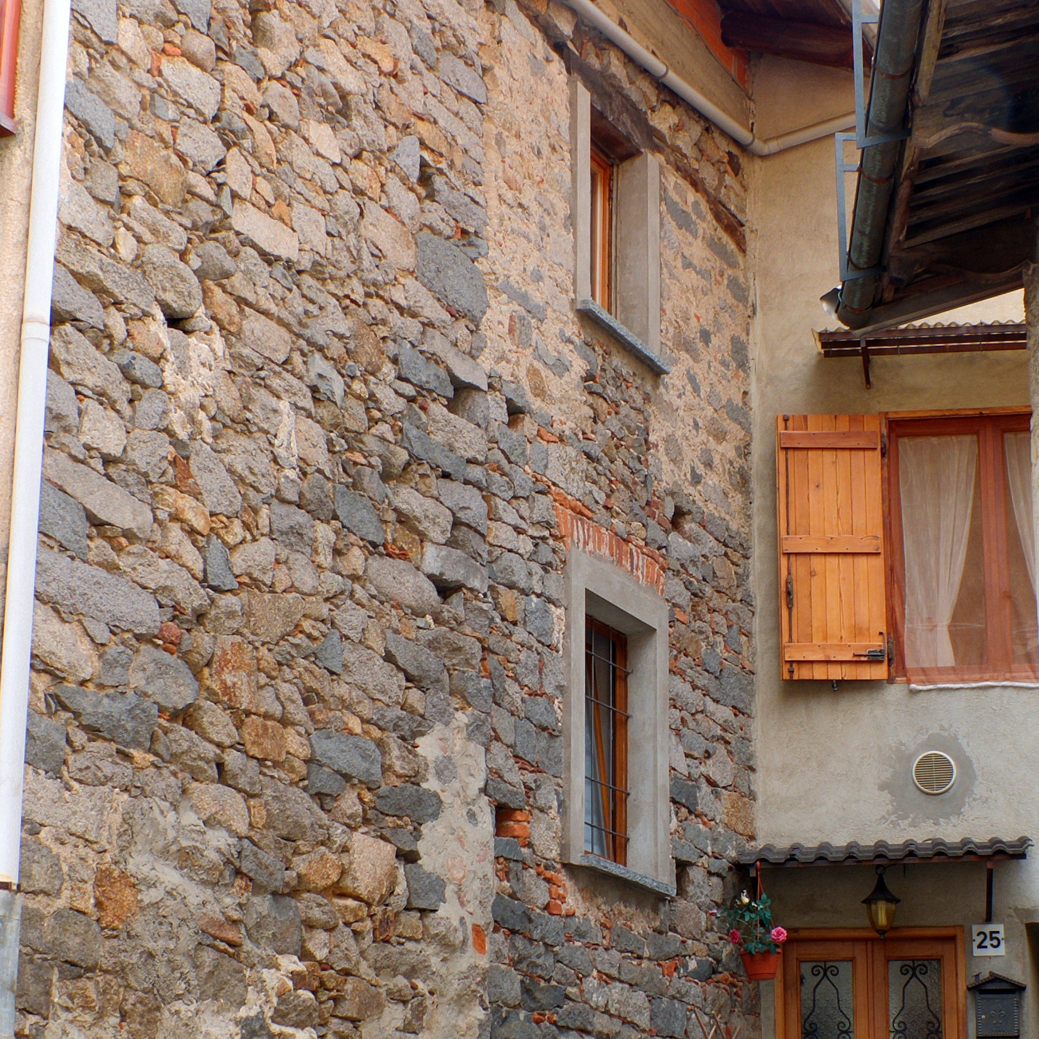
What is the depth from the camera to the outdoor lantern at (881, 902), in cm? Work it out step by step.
Opposite edges: (882, 867), (882, 937)
Real size across the line of sight: about 34.2 cm
Apparent size = 937 - 867 = 70 px
Focal length: about 1820 px
Depth = focal length * real size / apparent size = 1820 * 34.2 / 70 = 889.2 cm
